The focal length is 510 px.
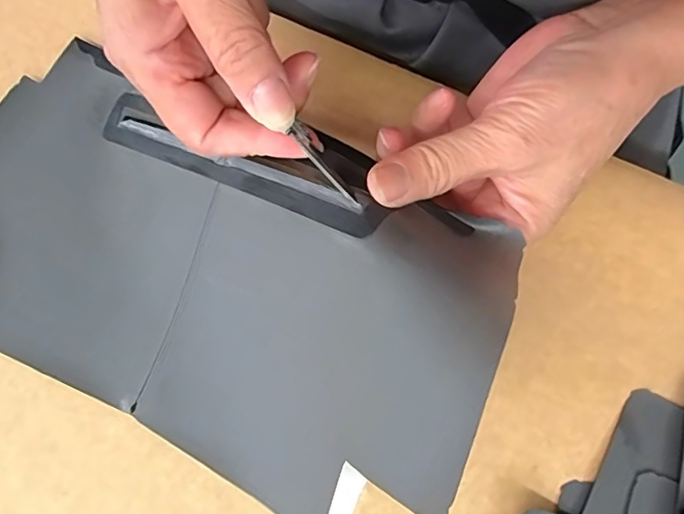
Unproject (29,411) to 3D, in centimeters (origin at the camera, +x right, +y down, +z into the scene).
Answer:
(-15.3, 7.5, 24.5)

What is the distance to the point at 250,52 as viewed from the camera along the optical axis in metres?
0.175

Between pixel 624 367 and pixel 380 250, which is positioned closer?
pixel 380 250

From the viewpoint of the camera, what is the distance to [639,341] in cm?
26.5

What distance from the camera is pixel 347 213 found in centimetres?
19.8

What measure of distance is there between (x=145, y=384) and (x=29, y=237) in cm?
10.2

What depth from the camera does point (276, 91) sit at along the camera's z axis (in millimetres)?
184

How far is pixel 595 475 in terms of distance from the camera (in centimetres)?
25.0

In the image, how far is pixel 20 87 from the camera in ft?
0.891

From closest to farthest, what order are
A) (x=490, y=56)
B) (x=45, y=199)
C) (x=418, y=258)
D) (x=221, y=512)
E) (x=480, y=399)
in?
(x=480, y=399) < (x=418, y=258) < (x=221, y=512) < (x=45, y=199) < (x=490, y=56)

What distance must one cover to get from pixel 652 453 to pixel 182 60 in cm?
27.4

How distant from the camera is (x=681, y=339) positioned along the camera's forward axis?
10.41 inches

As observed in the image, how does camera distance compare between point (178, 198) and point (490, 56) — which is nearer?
point (178, 198)

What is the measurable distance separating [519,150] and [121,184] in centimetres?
19.6

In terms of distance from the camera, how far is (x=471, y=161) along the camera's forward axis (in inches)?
7.71

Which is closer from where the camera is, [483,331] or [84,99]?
[483,331]

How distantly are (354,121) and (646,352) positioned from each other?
0.631 ft

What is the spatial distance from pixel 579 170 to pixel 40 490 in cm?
27.9

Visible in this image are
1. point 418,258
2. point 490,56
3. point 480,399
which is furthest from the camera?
point 490,56

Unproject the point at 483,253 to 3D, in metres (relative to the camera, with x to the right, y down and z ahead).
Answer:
(0.054, -0.002, 0.200)

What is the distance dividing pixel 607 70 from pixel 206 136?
0.151 m

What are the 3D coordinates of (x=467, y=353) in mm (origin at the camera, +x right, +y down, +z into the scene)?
(40, 31, 165)

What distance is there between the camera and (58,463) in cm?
24.2
